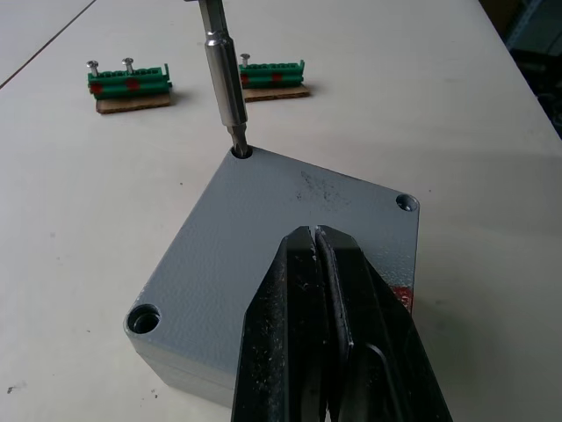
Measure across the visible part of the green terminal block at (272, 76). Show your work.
Real span ≈ 1.6 cm
Opposite edges: (271, 63), (273, 87)
Span in pixels = sqrt((273 - 271)^2 + (87 - 63)^2) = 24 px
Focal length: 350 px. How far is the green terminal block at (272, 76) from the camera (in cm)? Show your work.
Depth = focal length * real span / span in pixels = 350 * 1.6 / 24 = 23.3 cm
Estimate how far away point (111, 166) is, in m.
0.187
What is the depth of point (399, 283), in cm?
9.8
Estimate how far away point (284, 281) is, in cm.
7.4
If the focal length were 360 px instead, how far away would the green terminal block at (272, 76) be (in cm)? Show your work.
Depth = focal length * real span / span in pixels = 360 * 1.6 / 24 = 24.0 cm
